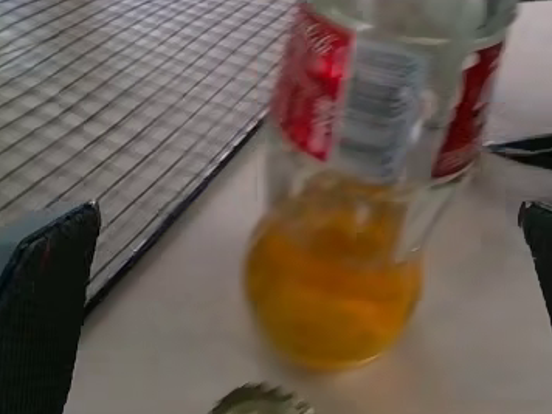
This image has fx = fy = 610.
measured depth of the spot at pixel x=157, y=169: 24.2 cm
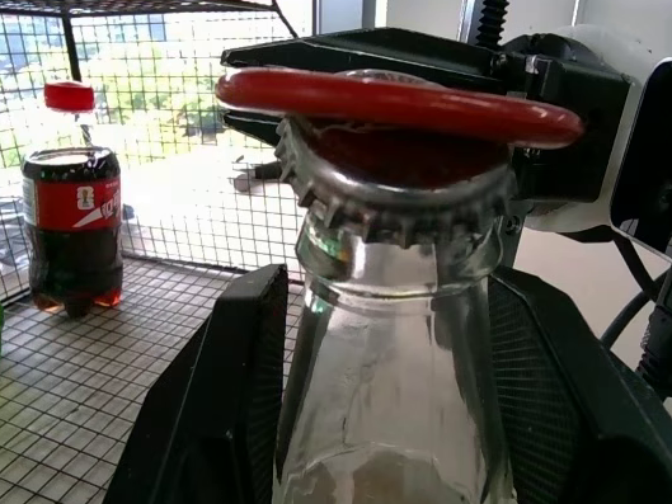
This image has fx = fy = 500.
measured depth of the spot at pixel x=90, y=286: 34.6 cm
